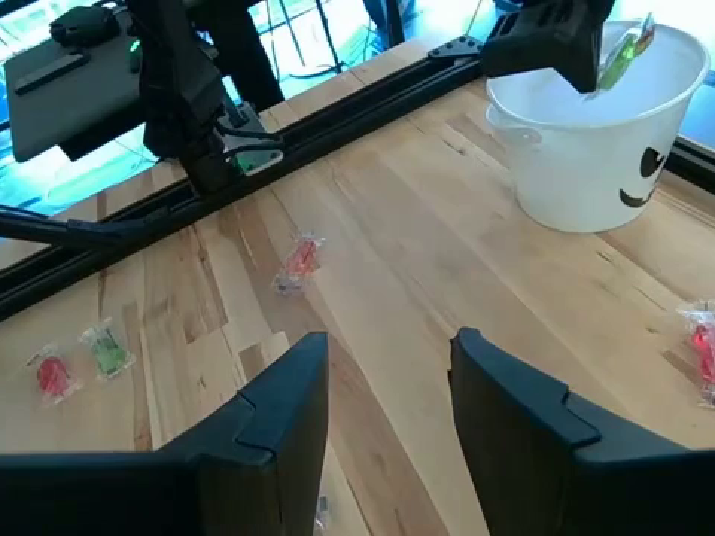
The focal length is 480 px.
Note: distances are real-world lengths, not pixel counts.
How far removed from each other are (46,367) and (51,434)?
0.276ft

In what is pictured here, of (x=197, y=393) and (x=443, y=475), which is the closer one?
(x=443, y=475)

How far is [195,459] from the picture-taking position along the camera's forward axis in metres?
0.036

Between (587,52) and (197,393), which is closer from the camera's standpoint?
(587,52)

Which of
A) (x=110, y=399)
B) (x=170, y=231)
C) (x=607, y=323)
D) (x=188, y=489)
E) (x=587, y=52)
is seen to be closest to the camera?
(x=188, y=489)

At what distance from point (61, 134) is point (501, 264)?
2.283 ft

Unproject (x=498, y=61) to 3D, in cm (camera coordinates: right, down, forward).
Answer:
(8.4, -12.4, 29.1)

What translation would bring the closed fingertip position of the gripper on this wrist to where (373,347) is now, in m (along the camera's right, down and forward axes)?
(0.004, 0.045, 0.277)

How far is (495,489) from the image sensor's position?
80 millimetres

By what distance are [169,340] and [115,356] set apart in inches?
2.23

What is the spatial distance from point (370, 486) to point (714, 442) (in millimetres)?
205

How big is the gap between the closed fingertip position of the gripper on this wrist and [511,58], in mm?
245

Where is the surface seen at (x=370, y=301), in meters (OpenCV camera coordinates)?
(0.011, 0.029, 0.420)

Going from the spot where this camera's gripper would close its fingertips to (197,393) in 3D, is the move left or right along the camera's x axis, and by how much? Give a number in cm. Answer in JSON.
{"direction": "left", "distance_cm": 14.3}

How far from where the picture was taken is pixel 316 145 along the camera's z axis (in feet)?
1.919

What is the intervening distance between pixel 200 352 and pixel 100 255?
216 mm

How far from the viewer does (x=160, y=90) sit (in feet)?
1.500

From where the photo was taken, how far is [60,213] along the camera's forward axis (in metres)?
0.680

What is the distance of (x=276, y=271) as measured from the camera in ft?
1.564

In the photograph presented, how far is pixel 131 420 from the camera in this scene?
0.402m

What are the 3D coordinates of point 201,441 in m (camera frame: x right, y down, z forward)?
(-0.019, 0.021, 0.059)

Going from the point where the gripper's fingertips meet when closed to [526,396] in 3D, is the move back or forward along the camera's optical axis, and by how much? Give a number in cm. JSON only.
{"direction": "back", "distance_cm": 3.7}

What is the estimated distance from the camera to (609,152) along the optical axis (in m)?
0.333

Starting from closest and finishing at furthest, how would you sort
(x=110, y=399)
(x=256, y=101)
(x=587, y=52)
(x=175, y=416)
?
(x=587, y=52) < (x=175, y=416) < (x=110, y=399) < (x=256, y=101)

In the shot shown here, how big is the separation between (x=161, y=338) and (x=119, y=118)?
47.2 centimetres

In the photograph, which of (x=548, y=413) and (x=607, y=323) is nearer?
(x=548, y=413)

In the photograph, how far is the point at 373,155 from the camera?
0.565m
